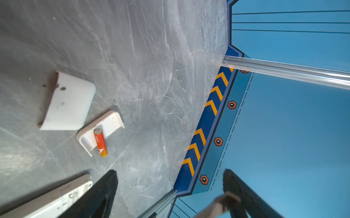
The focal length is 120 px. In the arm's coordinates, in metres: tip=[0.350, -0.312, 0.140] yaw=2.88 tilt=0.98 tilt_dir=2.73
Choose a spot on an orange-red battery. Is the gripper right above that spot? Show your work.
Orange-red battery: pixel (100, 142)
Going straight down, the gripper lands at: (85, 117)
Error right in the image ~ 0.001 m
Error up in the image ~ -0.036 m
Image right, in the arm's axes = (cos(yaw), sin(yaw)) = (cos(2.88), sin(2.88)) = (-0.966, 0.259)
Image up, in the arm's axes = (-sin(yaw), cos(yaw)) = (-0.259, -0.966)
Move = error right * image right + error up * image up = 0.001 * (-0.966, 0.259) + (-0.036) * (-0.259, -0.966) = (0.008, 0.035) m
Target = tip + move = (0.350, -0.312) + (0.008, 0.035) = (0.358, -0.277) m
Length of the move = sqrt(0.008**2 + 0.035**2) = 0.036 m
Lined up (within 0.02 m)? 0.036 >= 0.02, so no
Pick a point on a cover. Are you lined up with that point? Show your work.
Cover: pixel (111, 121)
Going straight down, the gripper lands at: (85, 117)
Error right in the image ~ 0.028 m
Error up in the image ~ -0.022 m
Image right, in the arm's axes = (cos(yaw), sin(yaw)) = (cos(2.88), sin(2.88)) = (-0.966, 0.259)
Image up, in the arm's axes = (-sin(yaw), cos(yaw)) = (-0.259, -0.966)
Move = error right * image right + error up * image up = 0.028 * (-0.966, 0.259) + (-0.022) * (-0.259, -0.966) = (-0.021, 0.029) m
Target = tip + move = (0.350, -0.312) + (-0.021, 0.029) = (0.329, -0.283) m
Length of the move = sqrt((-0.021)**2 + 0.029**2) = 0.036 m
Lined up (within 0.02 m)? 0.036 >= 0.02, so no
